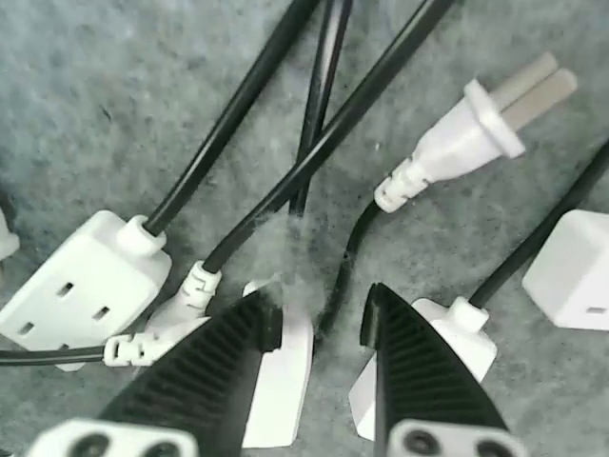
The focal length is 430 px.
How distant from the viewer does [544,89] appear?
0.097 meters

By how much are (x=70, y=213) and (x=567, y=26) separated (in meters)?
0.140

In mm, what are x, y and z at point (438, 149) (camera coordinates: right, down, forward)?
(30, -19, 104)

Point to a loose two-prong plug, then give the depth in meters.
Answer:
(476,129), 0.098 meters

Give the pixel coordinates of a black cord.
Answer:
(348,256)

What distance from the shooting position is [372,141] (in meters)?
0.116

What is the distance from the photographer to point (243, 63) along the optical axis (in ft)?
0.350

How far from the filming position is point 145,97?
11.0 cm

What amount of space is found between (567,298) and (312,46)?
0.093m

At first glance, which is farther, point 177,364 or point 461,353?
point 461,353

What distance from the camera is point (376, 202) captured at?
123 millimetres

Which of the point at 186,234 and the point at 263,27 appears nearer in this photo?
the point at 263,27

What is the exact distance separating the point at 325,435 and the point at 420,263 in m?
0.088

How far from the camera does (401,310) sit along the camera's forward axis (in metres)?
0.117

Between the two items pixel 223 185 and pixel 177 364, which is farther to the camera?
pixel 223 185

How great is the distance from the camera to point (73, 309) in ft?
0.412

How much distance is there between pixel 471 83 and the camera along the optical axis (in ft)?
0.345

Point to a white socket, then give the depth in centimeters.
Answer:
(81, 271), 12.0 centimeters

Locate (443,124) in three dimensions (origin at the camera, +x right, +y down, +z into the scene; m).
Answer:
(0.032, -0.026, 0.105)
